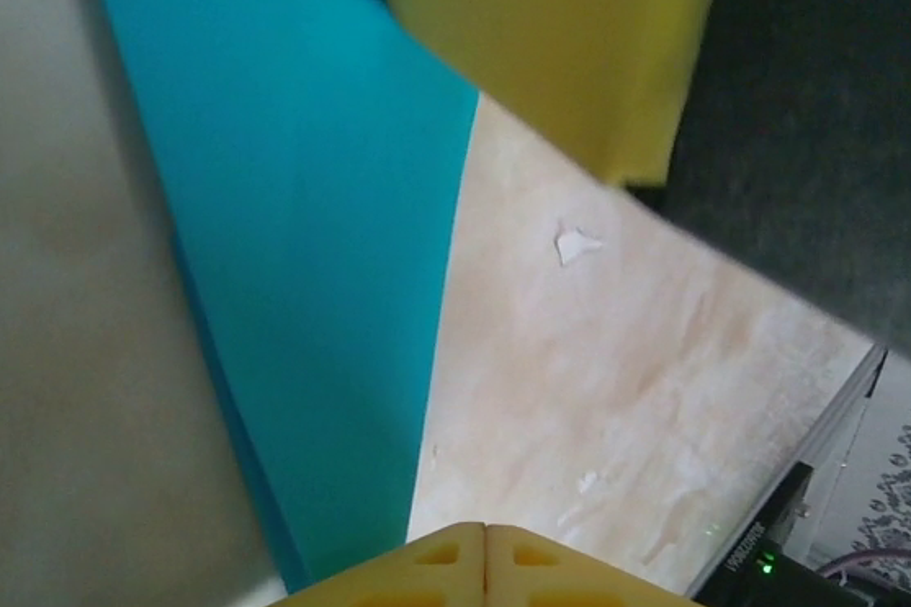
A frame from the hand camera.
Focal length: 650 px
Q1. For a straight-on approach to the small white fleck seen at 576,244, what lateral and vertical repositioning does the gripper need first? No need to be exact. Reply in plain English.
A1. Pointing the fingers straight at the small white fleck seen at 576,244 calls for a shift of 2 cm right and 3 cm up.

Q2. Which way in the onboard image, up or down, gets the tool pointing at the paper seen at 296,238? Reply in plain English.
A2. In the camera picture, the vertical way to aim at the paper seen at 296,238 is up.

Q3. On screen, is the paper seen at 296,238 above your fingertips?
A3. Yes.

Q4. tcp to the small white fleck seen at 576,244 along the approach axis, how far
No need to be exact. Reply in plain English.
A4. Moving straight along its axis, the tool tip reaches the level of the small white fleck seen at 576,244 after 5 cm.

